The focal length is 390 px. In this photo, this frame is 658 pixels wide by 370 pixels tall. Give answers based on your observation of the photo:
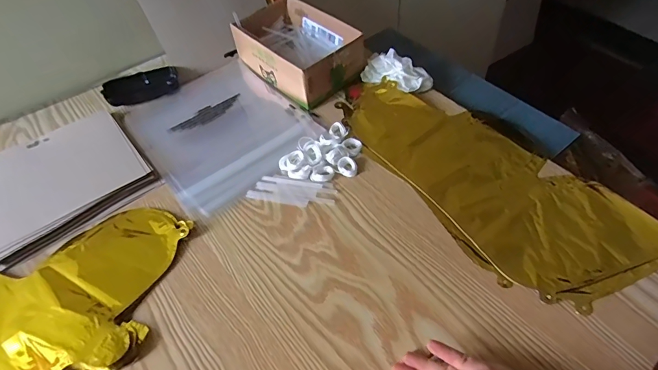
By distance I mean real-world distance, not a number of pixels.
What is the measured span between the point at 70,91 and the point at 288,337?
58.7 centimetres

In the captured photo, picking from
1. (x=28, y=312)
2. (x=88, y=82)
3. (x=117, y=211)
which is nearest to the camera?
(x=28, y=312)

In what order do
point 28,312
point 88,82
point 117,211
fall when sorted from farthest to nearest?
point 88,82
point 117,211
point 28,312

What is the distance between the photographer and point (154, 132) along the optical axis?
0.598m

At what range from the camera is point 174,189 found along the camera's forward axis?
0.527m

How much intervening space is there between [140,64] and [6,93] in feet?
0.651

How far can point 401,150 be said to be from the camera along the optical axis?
0.536m

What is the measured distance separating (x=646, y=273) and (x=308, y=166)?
0.405 m

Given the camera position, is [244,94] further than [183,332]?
Yes

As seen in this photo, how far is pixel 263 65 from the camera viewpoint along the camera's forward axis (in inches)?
25.12

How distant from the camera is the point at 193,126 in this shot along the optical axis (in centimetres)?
60.5

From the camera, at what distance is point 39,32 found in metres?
0.646

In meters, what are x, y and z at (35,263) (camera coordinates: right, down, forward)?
(-0.338, 0.091, 0.477)

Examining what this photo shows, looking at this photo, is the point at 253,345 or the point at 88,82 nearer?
the point at 253,345

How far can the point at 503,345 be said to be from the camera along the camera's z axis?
1.198ft

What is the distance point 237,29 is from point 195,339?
0.471m

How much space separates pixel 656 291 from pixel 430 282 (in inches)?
9.11

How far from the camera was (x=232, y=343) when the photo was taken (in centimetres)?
39.4

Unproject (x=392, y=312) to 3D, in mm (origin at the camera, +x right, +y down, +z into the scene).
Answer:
(66, 130, 398)

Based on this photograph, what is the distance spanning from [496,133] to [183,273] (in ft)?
1.494

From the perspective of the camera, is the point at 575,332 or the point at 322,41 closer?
the point at 575,332

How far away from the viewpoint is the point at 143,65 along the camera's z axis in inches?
28.90

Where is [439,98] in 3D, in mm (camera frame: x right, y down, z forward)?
(173, -135, 603)
